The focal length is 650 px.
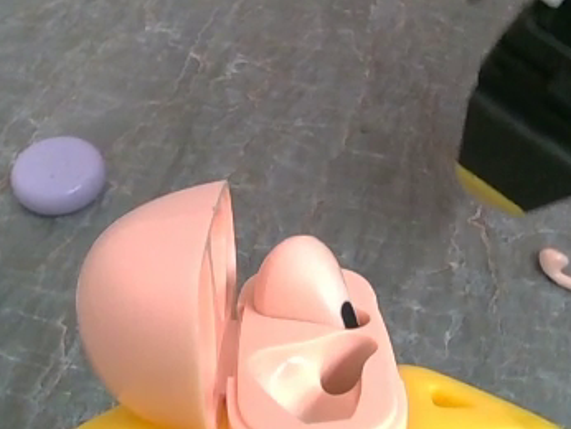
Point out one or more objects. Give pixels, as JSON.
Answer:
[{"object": "pale pink charging case", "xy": [312, 421]}]

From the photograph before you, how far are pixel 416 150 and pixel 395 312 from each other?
117 mm

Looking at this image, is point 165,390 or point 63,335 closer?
point 165,390

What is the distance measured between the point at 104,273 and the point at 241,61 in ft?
1.282

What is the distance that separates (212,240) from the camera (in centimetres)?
7.7

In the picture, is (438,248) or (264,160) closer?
(438,248)

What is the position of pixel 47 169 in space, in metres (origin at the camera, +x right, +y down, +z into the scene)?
(-0.128, -0.025, 0.351)

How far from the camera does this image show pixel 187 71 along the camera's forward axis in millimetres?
436

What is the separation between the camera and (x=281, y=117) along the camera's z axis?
41.3 cm

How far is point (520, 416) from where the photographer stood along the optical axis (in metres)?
0.072

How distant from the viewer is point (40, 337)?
0.314 metres

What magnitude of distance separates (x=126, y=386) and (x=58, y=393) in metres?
0.252

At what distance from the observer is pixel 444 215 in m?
0.371

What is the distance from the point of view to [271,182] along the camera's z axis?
1.244 feet

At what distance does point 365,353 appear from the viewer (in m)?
0.083

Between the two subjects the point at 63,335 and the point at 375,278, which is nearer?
the point at 63,335

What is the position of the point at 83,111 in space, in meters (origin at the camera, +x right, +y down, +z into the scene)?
(-0.126, -0.065, 0.407)

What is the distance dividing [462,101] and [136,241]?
392 mm
